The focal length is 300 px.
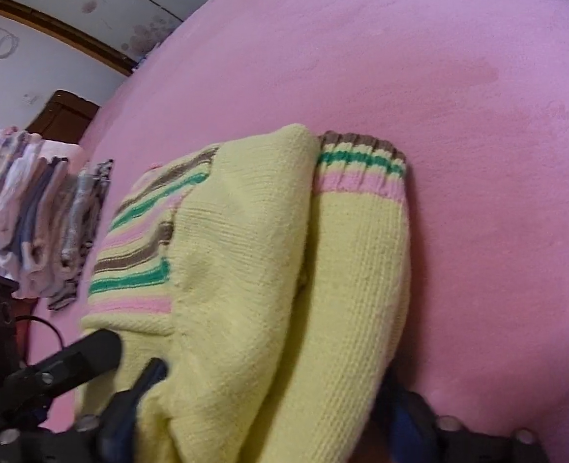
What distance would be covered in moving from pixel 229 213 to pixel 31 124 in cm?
200.2

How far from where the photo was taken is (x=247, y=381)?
0.230 ft

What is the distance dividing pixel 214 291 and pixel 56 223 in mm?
490

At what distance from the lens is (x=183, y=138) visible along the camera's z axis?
0.289 metres

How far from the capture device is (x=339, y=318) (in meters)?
0.077

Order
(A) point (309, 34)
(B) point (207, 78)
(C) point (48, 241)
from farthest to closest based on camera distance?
1. (C) point (48, 241)
2. (B) point (207, 78)
3. (A) point (309, 34)

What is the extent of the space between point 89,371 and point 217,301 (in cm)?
8.2

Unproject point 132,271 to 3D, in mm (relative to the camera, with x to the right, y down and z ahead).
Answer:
(-72, 17, 129)

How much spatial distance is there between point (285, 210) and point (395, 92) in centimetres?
9.1

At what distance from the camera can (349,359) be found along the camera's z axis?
0.235ft

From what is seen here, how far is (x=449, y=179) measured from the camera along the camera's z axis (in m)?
0.097

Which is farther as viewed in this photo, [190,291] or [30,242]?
[30,242]

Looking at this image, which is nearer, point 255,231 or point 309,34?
point 255,231

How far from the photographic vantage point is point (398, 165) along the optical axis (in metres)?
0.099

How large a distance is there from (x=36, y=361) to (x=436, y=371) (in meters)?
0.915

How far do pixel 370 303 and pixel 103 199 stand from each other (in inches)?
22.04

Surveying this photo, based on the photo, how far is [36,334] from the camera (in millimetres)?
647

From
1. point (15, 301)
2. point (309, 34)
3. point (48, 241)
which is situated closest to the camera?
point (309, 34)

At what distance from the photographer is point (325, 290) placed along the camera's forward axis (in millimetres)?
83

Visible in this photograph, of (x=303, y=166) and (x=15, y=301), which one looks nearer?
(x=303, y=166)

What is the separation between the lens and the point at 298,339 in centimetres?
8.0

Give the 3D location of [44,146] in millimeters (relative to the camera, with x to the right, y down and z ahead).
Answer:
(-906, -379, 867)

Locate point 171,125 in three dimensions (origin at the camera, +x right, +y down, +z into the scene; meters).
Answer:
(-0.139, -0.139, 0.347)
